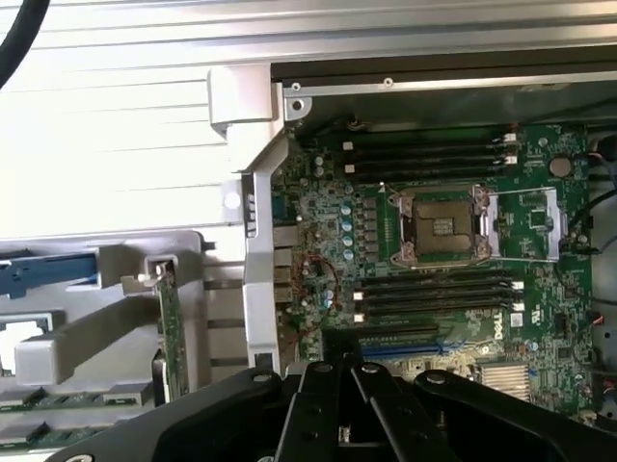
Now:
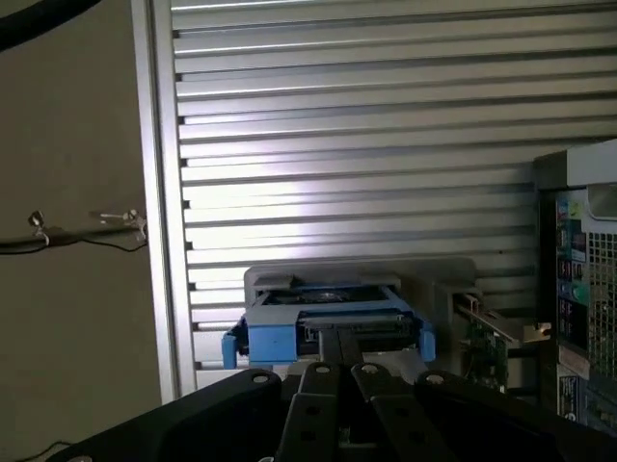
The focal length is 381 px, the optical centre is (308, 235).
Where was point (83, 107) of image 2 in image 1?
out of view
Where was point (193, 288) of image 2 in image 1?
out of view
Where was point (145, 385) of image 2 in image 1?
hidden
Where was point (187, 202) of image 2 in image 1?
out of view
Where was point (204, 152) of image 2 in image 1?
out of view
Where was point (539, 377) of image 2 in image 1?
hidden
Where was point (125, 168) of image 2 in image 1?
hidden
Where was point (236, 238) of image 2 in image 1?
out of view
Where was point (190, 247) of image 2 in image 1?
out of view
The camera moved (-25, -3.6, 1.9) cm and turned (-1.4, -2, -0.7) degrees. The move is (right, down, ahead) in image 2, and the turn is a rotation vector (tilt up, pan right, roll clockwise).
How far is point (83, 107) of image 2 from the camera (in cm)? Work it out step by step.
In image 1: out of view, so can't triangulate
Estimated depth ≈ 124.8 cm
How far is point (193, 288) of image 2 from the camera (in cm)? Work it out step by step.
In image 1: out of view, so can't triangulate
Estimated depth ≈ 37.3 cm
